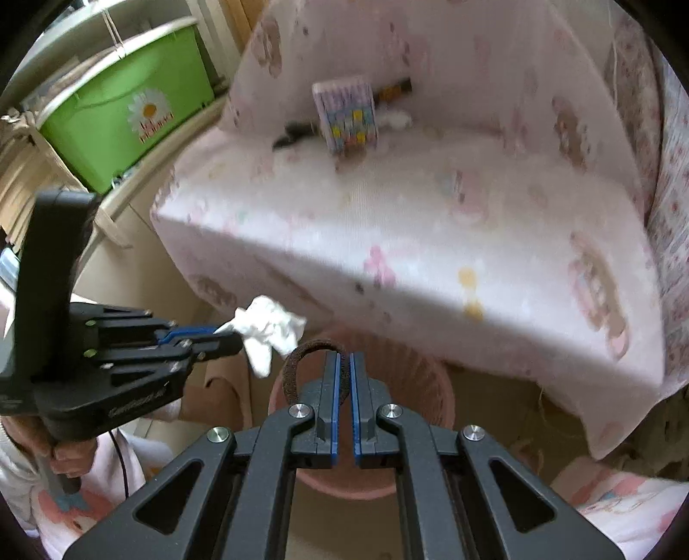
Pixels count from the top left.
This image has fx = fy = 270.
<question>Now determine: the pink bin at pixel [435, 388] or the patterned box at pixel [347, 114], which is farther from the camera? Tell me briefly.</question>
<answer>The pink bin.</answer>
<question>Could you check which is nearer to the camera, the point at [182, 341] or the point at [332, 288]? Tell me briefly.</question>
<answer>The point at [182, 341] is in front.</answer>
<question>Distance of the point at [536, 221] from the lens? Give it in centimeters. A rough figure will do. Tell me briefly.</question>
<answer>16 cm or so.</answer>
